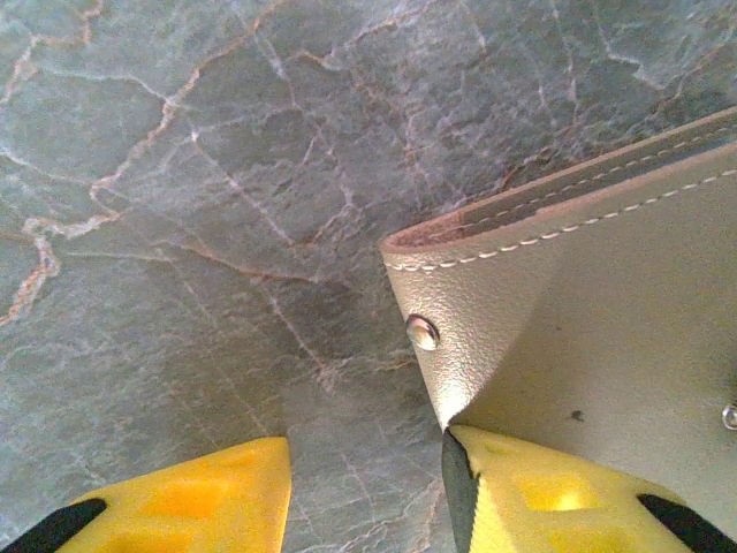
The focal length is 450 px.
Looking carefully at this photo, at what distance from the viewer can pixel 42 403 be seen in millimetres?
82

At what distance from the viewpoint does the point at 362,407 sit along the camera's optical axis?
0.093 metres

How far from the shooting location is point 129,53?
6.4cm

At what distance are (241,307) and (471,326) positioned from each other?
0.132 ft

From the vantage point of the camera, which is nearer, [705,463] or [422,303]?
[422,303]

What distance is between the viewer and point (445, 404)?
0.277 feet

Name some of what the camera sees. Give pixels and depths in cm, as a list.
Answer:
- small metal stud (423, 332): 7.7 cm

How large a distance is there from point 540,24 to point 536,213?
0.029 m

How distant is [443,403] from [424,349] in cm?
1.3

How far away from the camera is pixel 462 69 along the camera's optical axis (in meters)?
0.071

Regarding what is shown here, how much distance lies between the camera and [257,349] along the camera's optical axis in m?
0.084

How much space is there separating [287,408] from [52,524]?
41 millimetres

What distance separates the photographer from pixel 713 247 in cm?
7.2

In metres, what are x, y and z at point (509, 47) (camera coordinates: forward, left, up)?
(0.071, -0.023, 0.036)

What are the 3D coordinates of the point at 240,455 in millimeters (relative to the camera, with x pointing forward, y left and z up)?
(78, 21, -31)

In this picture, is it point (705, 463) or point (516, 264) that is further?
point (705, 463)

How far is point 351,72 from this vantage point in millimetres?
69
